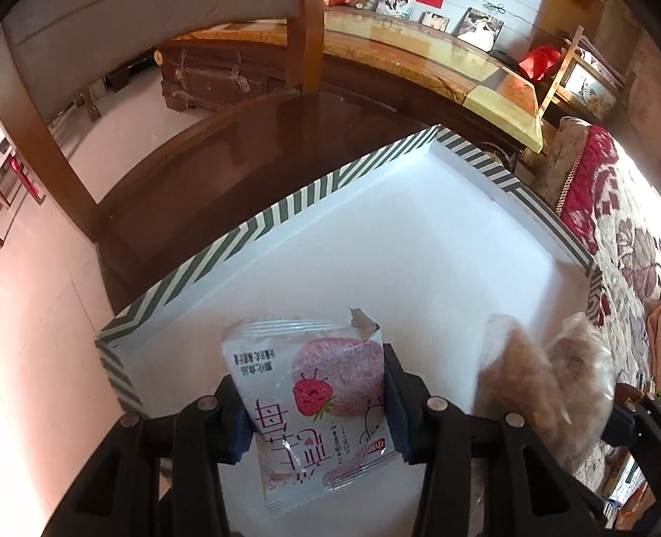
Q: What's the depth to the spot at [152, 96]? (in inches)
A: 44.5 inches
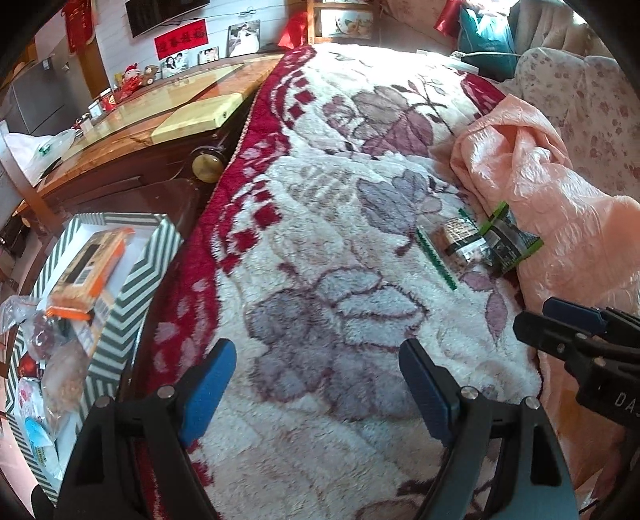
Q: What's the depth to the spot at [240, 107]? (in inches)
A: 17.5 inches
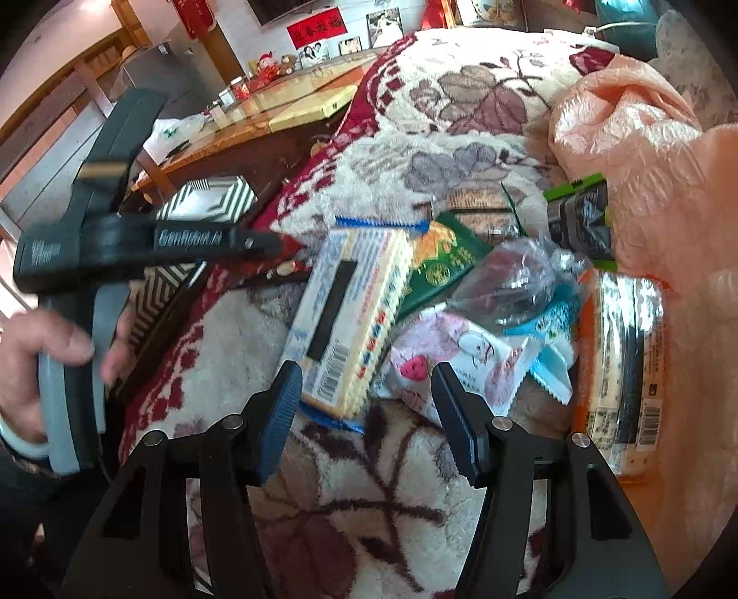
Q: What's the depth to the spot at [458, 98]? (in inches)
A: 12.2 inches
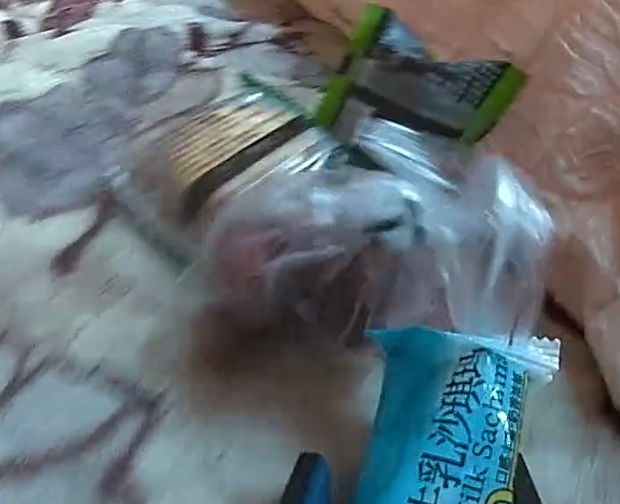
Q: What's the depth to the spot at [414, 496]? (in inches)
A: 3.5 inches
